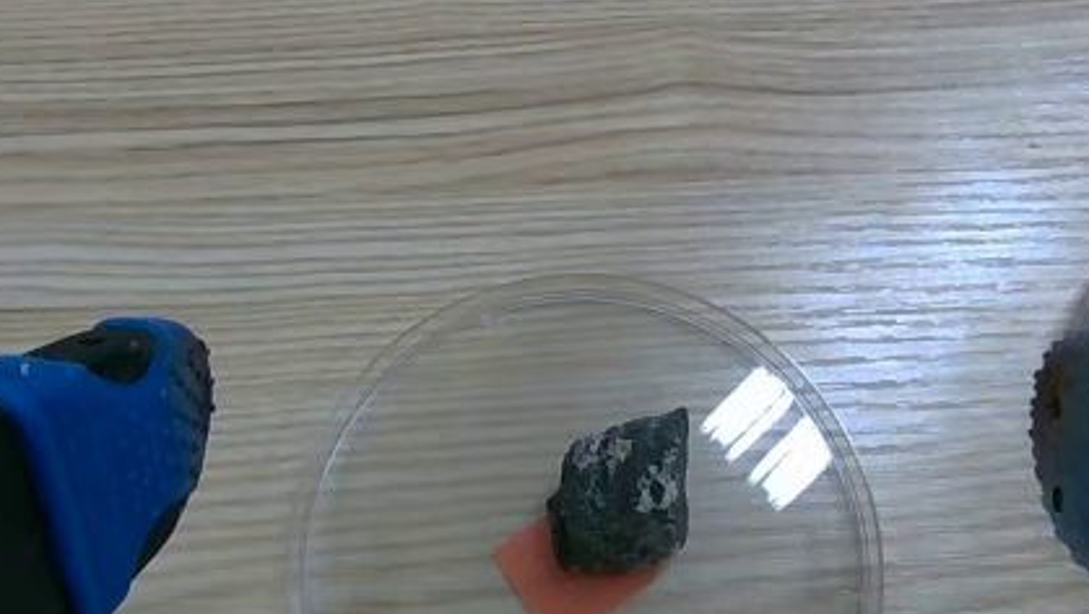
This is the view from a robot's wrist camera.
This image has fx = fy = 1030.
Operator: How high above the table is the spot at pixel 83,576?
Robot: Its height is 7.9 centimetres.
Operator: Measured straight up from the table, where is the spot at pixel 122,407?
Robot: It's 8.1 centimetres up.
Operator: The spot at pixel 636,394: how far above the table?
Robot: Its height is 0.0 centimetres.
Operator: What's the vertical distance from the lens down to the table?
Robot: The camera is at 17.1 centimetres.
